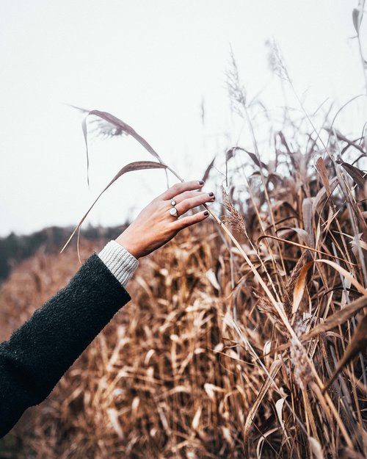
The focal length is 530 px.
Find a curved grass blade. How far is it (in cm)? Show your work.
Location: (117, 175)
Edge pixels: (60, 252), (153, 161)
Size in pixels = √((153 - 60)² + (252 - 161)²) = 130 px
Actual size ≈ 22.7 cm
Depth = focal length × actual size / size in pixels = 530 × 22.7 / 130 = 92.5 cm
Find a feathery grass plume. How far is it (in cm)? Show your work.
Location: (233, 214)
Edge pixels: (221, 186), (247, 238)
Size in pixels = √((247 - 221)² + (238 - 186)²) = 58 px
Actual size ≈ 9.2 cm
Depth = focal length × actual size / size in pixels = 530 × 9.2 / 58 = 84.1 cm
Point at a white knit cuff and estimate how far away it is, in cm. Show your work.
Location: (119, 261)
Edge pixels: (106, 244), (130, 277)
Size in pixels = √((130 - 106)² + (277 - 244)²) = 41 px
Actual size ≈ 6.9 cm
Depth = focal length × actual size / size in pixels = 530 × 6.9 / 41 = 89.2 cm
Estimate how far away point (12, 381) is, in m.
0.915
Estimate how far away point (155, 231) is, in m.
0.901
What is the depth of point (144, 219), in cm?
90.6
